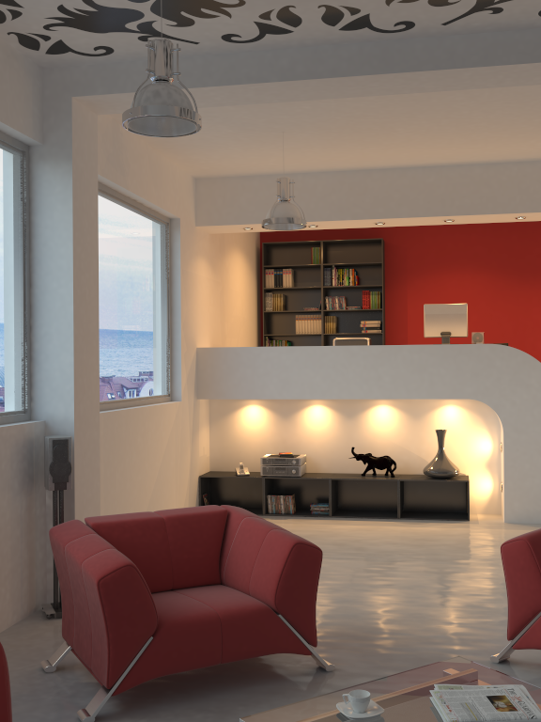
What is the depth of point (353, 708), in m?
2.971
